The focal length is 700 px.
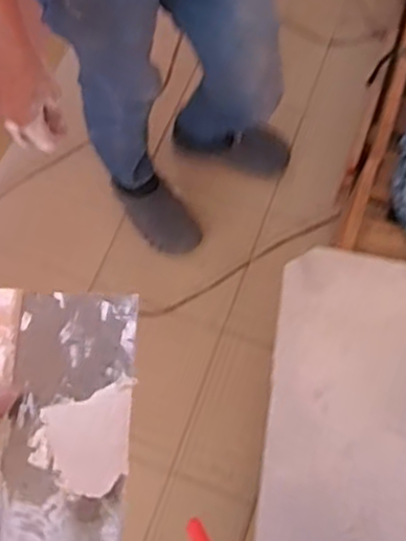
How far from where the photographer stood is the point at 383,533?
990 millimetres

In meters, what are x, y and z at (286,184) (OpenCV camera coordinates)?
(0.204, -0.213, 1.713)

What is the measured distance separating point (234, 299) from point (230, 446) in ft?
1.045

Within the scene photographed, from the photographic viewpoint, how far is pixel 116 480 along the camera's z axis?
486 millimetres

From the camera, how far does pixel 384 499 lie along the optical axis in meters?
1.004

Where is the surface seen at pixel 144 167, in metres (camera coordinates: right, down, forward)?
(-0.130, -0.232, 1.561)

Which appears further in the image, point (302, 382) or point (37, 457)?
point (302, 382)

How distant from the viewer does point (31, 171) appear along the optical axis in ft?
5.650

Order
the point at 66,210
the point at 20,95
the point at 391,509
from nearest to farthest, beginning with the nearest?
the point at 20,95 < the point at 391,509 < the point at 66,210

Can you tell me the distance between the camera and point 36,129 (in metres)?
0.813

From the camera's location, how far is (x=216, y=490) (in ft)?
4.804

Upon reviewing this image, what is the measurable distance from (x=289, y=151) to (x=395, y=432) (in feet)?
2.968

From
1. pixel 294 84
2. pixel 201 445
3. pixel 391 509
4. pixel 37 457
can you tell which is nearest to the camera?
pixel 37 457

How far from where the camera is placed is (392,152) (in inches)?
49.22

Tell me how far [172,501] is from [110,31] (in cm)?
92.4

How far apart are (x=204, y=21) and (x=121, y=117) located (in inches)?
9.55

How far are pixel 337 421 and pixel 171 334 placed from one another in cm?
64.8

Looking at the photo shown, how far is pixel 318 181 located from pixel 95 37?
84.6 centimetres

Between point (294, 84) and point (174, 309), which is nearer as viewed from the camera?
point (174, 309)

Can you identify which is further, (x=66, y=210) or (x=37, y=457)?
(x=66, y=210)

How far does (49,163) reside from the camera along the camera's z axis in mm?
1734

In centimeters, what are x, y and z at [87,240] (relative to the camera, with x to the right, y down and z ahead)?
(-27.7, -7.6, 167.9)

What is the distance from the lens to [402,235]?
4.015 ft
